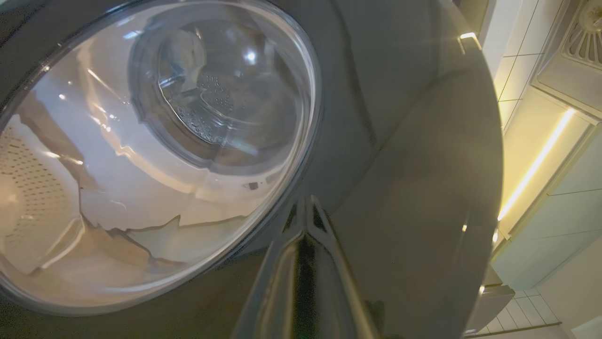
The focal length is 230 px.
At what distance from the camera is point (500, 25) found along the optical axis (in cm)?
29.0

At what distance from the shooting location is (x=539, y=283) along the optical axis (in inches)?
26.64

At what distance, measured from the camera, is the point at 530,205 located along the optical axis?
54.7cm

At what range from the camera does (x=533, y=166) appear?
0.546 m

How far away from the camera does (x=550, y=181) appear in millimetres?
510

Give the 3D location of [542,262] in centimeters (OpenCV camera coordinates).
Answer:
(70.6, 28.5, 62.6)

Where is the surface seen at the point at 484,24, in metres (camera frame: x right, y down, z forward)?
(0.251, -0.191, 0.297)

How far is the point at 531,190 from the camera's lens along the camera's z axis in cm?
54.4

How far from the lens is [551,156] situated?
51.0 centimetres

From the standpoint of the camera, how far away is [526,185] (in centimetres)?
55.8

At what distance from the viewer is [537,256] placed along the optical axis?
0.611 metres
